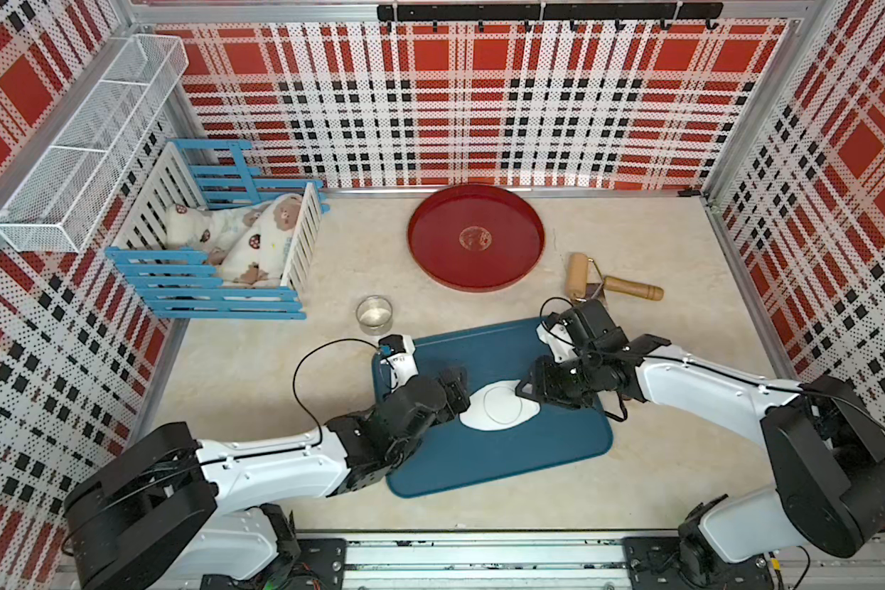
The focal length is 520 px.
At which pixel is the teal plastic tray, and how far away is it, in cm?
(379, 364), 94.7 cm
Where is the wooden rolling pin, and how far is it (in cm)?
(585, 281), 105.2 cm
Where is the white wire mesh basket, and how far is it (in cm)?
(60, 200), 70.5 cm
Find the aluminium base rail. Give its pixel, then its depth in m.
(674, 585), 0.731 m
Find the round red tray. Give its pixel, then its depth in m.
(484, 238), 1.143 m
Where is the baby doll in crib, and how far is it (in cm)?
(248, 244), 105.5 cm
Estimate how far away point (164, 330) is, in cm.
105.4
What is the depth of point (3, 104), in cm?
67.1
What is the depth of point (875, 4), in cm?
80.8
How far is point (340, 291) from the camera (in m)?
1.065
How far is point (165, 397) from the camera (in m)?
0.930
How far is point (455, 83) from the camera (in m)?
1.073
